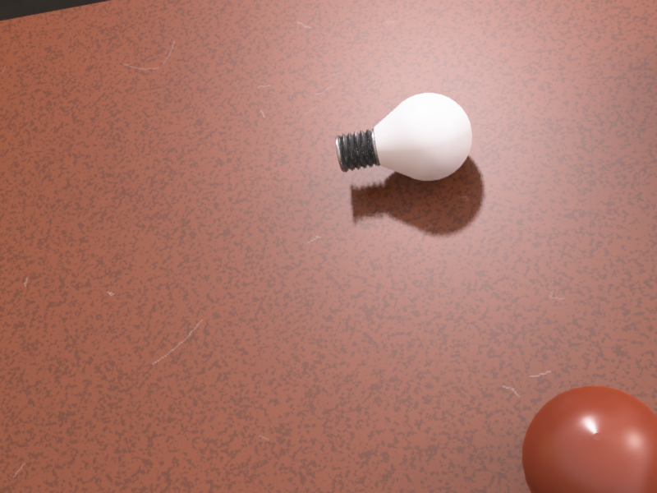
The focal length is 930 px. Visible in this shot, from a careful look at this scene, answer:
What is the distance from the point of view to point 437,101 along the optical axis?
1.030 ft

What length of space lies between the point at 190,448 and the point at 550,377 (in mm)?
118

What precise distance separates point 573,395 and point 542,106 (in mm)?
128

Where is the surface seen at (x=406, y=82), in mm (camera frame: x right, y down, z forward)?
(30, -63, 358)

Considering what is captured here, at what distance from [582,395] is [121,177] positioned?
0.672 ft

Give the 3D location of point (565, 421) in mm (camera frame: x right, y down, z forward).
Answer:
(62, 46, 241)

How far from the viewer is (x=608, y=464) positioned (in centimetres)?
23.2

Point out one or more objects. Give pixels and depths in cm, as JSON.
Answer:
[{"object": "bulb", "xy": [412, 140], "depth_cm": 31.1}]

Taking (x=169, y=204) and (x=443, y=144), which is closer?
(x=443, y=144)

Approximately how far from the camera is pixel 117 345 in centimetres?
33.0

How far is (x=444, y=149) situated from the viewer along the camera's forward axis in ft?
1.019

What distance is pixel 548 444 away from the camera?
241mm

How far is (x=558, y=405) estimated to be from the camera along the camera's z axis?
0.247 m

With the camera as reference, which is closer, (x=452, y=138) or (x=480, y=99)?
(x=452, y=138)

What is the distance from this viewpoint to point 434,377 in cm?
29.6

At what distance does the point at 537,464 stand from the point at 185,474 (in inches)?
4.60

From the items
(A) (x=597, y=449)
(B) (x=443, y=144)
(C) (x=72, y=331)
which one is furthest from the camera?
(C) (x=72, y=331)

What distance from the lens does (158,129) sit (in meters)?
0.377
